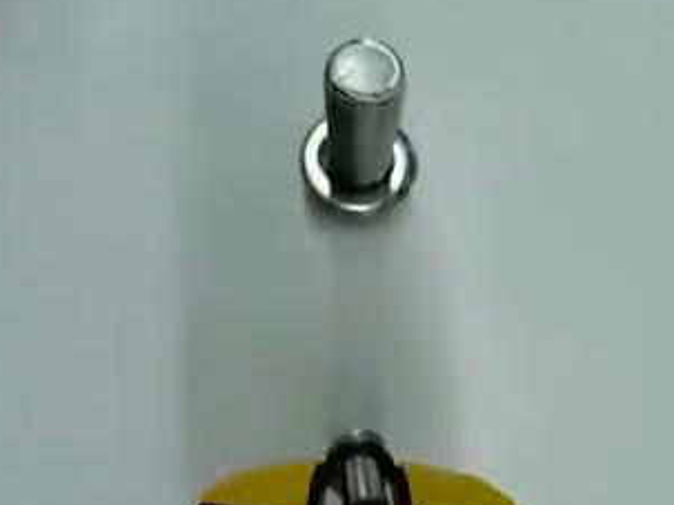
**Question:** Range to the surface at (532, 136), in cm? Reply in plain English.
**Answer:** The surface at (532, 136) is at a depth of 16.6 cm.

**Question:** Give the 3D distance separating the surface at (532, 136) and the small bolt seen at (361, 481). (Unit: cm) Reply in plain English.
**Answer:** A string stretched from the surface at (532, 136) to the small bolt seen at (361, 481) would measure 13.5 cm.

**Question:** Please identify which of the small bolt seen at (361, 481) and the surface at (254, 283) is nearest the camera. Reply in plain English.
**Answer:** Of the small bolt seen at (361, 481) and the surface at (254, 283), the lower depth value goes to the small bolt seen at (361, 481).

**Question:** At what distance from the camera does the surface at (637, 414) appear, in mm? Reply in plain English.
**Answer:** The range from the camera to the surface at (637, 414) is 140 mm.

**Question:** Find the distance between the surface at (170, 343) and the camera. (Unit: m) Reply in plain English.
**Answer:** The camera sees the surface at (170, 343) at a depth of 0.150 m.

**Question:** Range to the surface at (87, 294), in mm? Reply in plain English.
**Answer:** The distance from the camera to the surface at (87, 294) is 154 mm.

